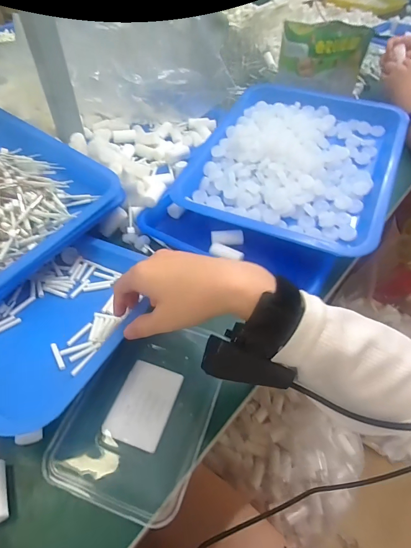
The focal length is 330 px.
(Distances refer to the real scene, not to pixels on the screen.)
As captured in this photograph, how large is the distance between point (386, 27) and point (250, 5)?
0.450 m

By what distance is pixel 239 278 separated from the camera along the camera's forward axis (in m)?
0.236

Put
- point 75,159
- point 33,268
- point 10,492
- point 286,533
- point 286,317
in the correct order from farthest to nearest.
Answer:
1. point 286,533
2. point 75,159
3. point 33,268
4. point 10,492
5. point 286,317

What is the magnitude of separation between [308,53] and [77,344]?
0.589m

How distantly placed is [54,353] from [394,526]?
0.863 metres

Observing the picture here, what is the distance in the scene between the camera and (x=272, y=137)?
0.477 m

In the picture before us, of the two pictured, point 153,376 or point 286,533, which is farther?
point 286,533

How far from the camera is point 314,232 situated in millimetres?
405

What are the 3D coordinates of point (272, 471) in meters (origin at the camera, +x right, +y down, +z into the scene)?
(0.121, 0.358, 0.598)

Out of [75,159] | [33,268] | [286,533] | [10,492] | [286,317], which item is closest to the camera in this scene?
[286,317]

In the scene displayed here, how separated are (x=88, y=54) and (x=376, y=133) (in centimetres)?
47.5

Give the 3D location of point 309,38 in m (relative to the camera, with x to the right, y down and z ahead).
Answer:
(0.172, -0.391, 0.547)

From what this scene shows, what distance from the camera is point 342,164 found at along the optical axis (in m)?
0.470

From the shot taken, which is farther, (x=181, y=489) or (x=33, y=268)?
(x=33, y=268)

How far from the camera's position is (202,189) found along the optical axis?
461mm

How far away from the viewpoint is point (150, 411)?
0.978 ft

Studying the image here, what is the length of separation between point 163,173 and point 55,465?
1.304 feet

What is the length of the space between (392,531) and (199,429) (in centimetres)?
77.0

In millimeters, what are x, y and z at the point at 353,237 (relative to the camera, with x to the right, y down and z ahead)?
(180, -44, 401)

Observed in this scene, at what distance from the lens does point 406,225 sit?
916mm

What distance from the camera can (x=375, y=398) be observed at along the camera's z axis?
241 millimetres

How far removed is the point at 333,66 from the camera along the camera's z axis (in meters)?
0.580

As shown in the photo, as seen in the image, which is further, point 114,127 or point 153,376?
point 114,127
